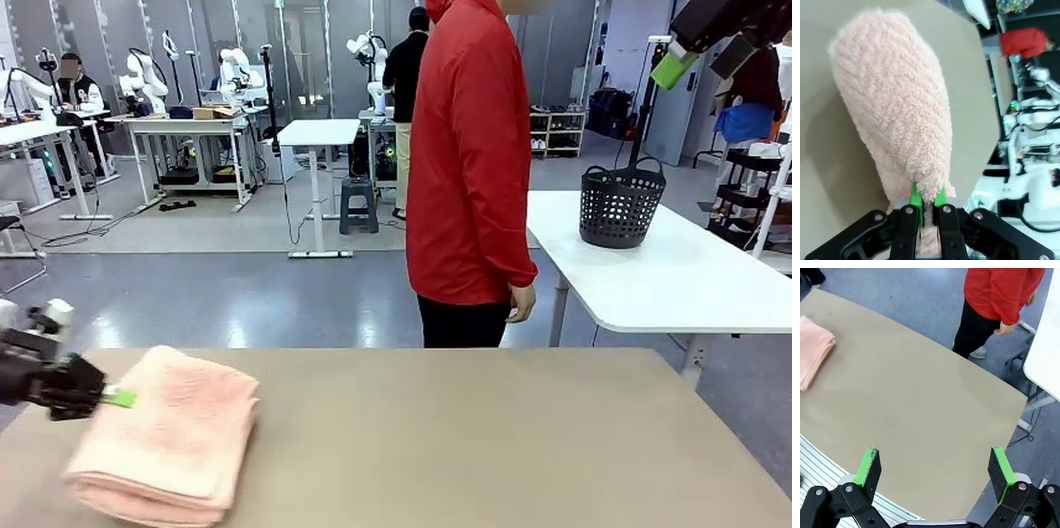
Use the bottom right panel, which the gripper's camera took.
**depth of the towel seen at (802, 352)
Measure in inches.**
25.9 inches.

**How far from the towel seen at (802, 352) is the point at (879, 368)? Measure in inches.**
Around 13.3 inches.

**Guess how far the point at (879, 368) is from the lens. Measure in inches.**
I'd estimate 28.7 inches.

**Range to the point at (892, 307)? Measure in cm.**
181.9 centimetres from the camera.

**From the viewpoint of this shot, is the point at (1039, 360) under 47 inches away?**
yes

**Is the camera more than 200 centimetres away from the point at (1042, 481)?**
no

